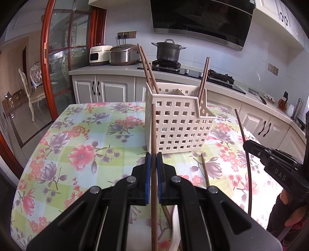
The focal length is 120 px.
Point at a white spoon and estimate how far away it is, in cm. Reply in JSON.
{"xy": [175, 228], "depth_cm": 14.0}
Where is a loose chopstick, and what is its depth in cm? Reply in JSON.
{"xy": [204, 170], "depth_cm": 24.4}
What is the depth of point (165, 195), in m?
0.06
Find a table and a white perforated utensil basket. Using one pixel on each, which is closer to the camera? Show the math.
Table: at (83, 146), depth ≈ 26.8 cm
White perforated utensil basket: at (179, 123), depth ≈ 22.8 cm
Depths: 22.8 < 26.8
Closer to the camera: white perforated utensil basket
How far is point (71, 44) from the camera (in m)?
0.88
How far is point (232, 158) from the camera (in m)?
0.28
